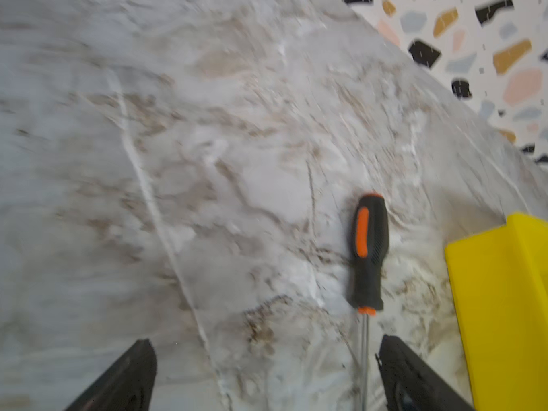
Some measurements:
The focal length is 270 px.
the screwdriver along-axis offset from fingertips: 134 millimetres
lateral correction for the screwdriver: right
